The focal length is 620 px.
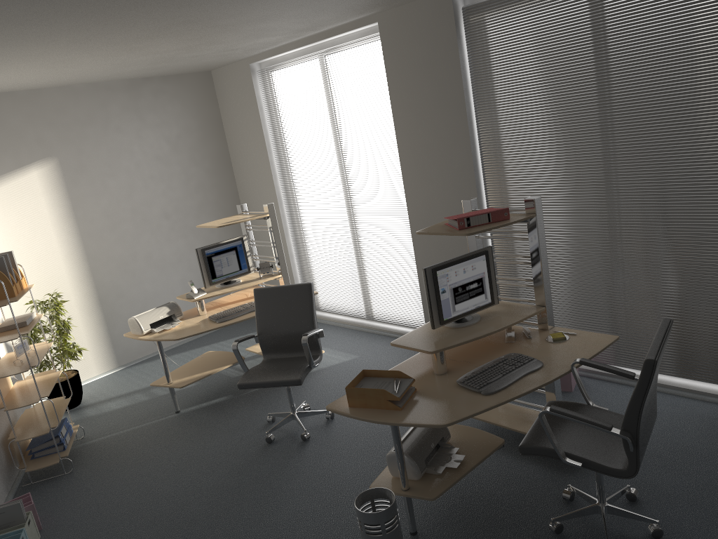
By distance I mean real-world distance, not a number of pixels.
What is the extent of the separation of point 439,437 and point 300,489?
103 cm

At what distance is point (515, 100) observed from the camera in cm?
460

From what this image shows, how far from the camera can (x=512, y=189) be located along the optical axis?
4.85 metres

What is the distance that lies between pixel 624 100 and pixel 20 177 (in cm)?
538

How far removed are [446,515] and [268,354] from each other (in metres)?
2.00

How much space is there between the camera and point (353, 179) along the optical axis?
6150 millimetres

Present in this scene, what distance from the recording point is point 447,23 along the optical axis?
4.75 metres

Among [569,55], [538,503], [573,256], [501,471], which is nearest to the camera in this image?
[538,503]

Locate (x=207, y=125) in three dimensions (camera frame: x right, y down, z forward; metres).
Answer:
(-1.78, -1.70, 7.32)

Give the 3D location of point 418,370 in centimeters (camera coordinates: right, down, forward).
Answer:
(35, 59, 362)

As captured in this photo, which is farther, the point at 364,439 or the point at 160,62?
the point at 160,62

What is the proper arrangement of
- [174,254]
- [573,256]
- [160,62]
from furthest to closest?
[174,254] > [160,62] > [573,256]

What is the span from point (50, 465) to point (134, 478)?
2.27 ft

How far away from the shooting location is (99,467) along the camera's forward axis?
15.5 feet

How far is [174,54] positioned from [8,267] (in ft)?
7.42

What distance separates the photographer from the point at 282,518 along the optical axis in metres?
3.71

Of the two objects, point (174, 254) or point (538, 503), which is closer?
point (538, 503)

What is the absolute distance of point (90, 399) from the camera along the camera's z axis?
608cm

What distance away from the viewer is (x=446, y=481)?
3.30 m

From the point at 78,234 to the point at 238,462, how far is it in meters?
3.33

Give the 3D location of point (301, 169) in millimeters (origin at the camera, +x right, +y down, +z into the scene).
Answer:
(-616, -1077, 6702)

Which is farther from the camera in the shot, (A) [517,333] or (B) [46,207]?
(B) [46,207]

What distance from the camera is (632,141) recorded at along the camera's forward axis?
13.4 feet
